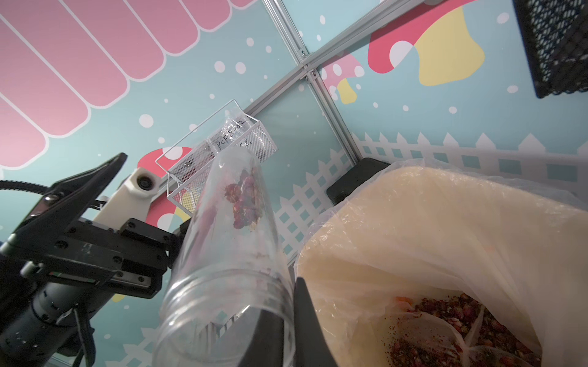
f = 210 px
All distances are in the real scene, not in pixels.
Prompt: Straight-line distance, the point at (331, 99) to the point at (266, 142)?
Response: 31.2 cm

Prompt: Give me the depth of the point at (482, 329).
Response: 29.4 cm

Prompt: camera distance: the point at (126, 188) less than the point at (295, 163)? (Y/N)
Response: Y

